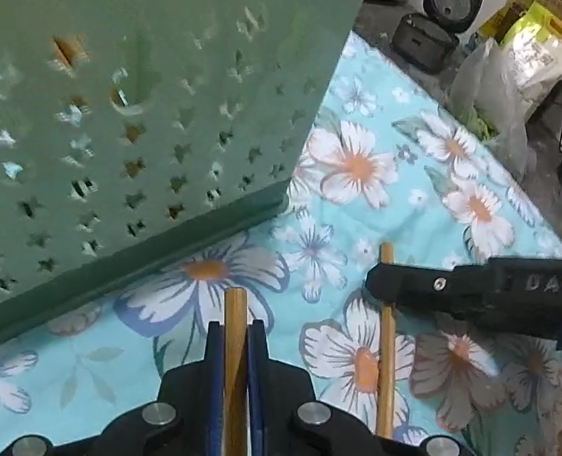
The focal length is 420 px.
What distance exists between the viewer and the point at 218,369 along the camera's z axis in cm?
9.5

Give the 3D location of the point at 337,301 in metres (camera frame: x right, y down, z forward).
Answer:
(0.027, 0.034, 0.193)

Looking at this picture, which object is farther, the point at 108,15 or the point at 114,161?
the point at 114,161

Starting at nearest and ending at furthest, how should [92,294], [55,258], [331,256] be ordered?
1. [55,258]
2. [92,294]
3. [331,256]

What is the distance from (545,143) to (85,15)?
1941mm

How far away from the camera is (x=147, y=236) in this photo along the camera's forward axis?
16.0 centimetres

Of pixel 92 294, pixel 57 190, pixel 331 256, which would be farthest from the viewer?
pixel 331 256

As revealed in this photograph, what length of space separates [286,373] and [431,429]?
11.8cm

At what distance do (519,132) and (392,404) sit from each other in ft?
4.046

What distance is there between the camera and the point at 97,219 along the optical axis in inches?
5.24

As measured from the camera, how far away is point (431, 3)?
1.502 meters

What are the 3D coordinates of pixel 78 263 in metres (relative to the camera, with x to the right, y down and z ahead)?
(-0.076, 0.013, 0.143)

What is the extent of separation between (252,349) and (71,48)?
3.41 inches

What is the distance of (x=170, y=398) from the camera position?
0.083 m

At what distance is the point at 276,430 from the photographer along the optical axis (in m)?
0.074

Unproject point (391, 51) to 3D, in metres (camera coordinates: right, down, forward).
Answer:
(0.463, -0.711, 1.544)

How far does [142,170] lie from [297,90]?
6.6cm

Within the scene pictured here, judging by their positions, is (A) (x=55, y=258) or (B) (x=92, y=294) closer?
(A) (x=55, y=258)

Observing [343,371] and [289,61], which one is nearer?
[289,61]

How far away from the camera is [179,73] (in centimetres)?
10.9

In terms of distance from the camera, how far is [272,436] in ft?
0.237

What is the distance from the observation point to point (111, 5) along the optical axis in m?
0.078

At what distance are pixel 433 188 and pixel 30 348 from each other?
0.807ft
